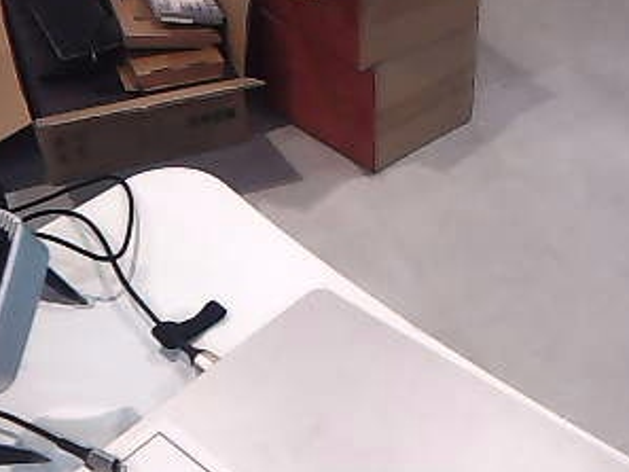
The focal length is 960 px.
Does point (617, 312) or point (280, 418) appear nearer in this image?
point (280, 418)

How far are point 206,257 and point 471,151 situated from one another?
4.357 ft

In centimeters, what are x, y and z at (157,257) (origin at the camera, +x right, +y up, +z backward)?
(-10.5, -1.4, -64.5)

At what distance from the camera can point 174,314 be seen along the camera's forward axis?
60.2cm

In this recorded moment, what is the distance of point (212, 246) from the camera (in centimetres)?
65.3

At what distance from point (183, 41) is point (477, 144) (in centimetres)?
60.9

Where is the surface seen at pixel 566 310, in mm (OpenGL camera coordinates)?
(406, -119, -1540)

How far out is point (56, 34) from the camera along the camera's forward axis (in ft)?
6.08

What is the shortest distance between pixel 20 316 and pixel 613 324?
127.8cm

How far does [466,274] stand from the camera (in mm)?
1617

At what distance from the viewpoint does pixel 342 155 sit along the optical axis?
1.91 metres

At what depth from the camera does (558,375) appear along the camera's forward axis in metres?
1.43

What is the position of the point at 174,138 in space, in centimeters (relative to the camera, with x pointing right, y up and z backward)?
(-26.8, 18.6, -185.8)

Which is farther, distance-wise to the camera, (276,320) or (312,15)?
(312,15)

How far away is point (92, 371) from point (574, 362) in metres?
1.04

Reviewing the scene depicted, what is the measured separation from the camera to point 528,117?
6.494ft

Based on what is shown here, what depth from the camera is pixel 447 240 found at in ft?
5.54

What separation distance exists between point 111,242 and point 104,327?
3.32 inches

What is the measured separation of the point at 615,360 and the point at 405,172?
586 mm

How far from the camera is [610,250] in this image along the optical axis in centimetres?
164.5

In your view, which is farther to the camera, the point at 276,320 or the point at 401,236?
the point at 401,236

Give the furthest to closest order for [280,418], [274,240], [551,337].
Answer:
[551,337]
[274,240]
[280,418]

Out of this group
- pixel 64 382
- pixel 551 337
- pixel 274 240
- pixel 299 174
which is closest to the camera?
pixel 64 382
